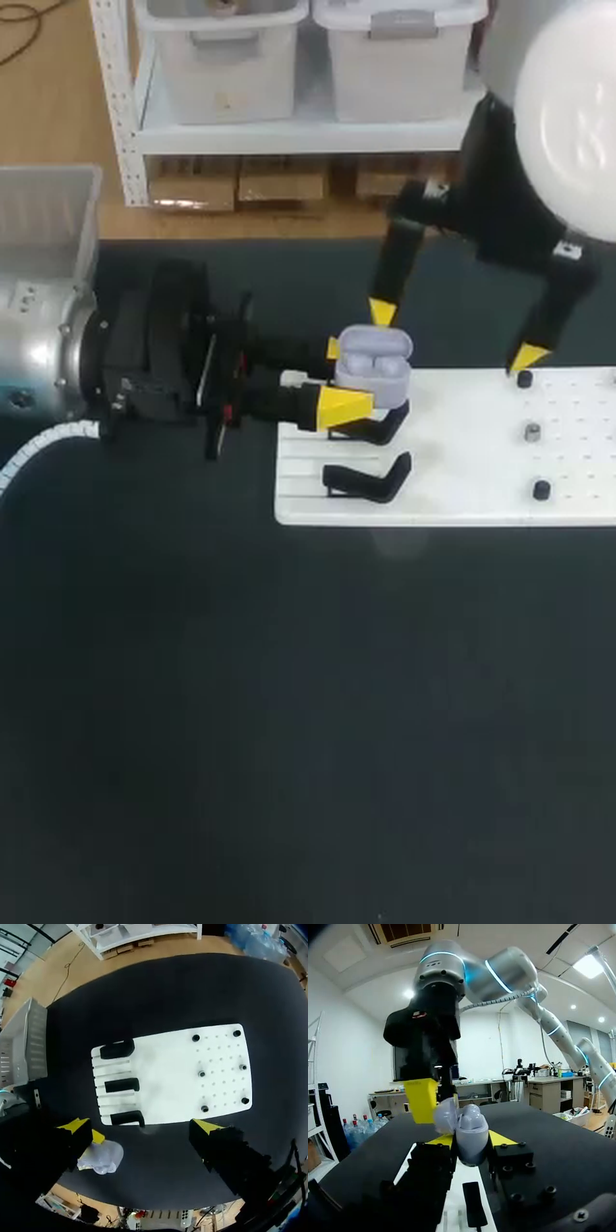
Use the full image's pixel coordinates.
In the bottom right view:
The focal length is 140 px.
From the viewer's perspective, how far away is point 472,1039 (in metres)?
2.806

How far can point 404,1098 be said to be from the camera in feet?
8.683

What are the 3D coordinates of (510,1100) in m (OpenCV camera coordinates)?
(0.919, 0.422, 2.434)

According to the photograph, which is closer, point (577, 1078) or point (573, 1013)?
point (577, 1078)

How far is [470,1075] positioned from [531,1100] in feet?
4.317

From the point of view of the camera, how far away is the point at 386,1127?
47.1 centimetres

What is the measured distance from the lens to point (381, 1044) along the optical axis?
9.097 ft

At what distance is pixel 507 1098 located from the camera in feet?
8.201

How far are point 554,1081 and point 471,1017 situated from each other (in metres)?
2.186

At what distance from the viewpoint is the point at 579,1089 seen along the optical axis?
1.631m

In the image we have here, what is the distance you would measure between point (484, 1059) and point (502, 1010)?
1.286m

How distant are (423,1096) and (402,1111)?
291.4 centimetres

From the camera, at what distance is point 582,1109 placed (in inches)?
47.44

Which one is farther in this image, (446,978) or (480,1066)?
(480,1066)

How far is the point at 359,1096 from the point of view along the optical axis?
74.93 inches

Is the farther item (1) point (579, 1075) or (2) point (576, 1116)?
(1) point (579, 1075)

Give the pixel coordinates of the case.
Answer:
(470,1128)

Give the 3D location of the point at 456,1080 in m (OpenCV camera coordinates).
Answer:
(-0.105, 0.043, 2.598)
